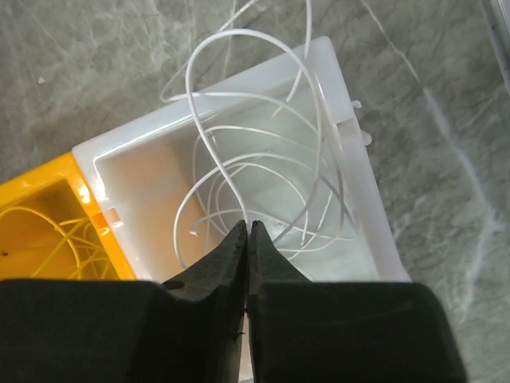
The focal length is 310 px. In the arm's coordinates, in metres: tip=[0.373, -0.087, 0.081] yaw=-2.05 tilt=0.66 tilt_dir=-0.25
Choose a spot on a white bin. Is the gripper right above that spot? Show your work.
White bin: pixel (360, 192)
Spot straight below the gripper: (271, 194)
Gap right in the image ≈ 0.048 m
Gap up in the image ≈ 0.023 m
Image right, in the arm's axes = (cos(yaw), sin(yaw)) = (cos(-2.05), sin(-2.05)) = (-0.461, -0.887)
Image up, in the arm's axes = (-sin(yaw), cos(yaw)) = (0.887, -0.461)
Move = gap right * image right + gap up * image up = 0.048 * (-0.461, -0.887) + 0.023 * (0.887, -0.461) = (-0.002, -0.053) m
New position = tip + move = (0.373, -0.087) + (-0.002, -0.053) = (0.371, -0.140) m
Distance to move = sqrt((-0.002)^2 + (-0.053)^2) = 0.053 m
Lined up (within 0.02 m)? 0.053 >= 0.02, so no
